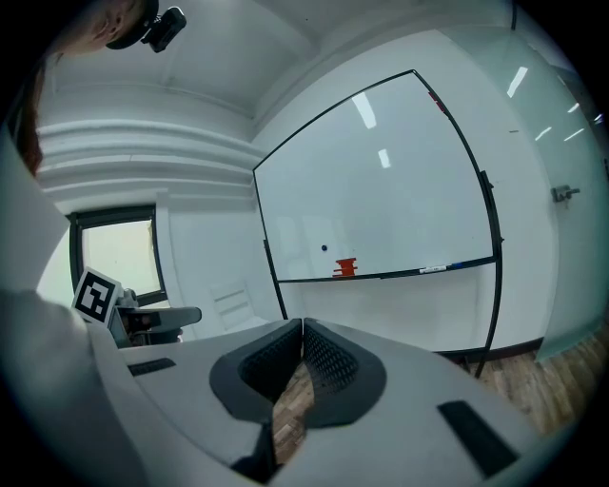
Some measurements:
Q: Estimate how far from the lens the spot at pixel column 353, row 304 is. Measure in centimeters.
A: Somewhere near 102.6 centimeters.
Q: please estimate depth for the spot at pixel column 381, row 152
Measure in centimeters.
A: Depth: 51.3 centimeters.
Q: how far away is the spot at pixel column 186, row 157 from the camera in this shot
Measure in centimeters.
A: Estimated at 93.4 centimeters.
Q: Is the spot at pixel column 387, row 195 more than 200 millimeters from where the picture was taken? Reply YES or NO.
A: YES
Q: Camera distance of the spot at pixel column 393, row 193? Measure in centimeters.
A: The spot at pixel column 393, row 193 sits about 51.5 centimeters away.
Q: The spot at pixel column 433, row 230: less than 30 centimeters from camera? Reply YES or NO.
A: NO
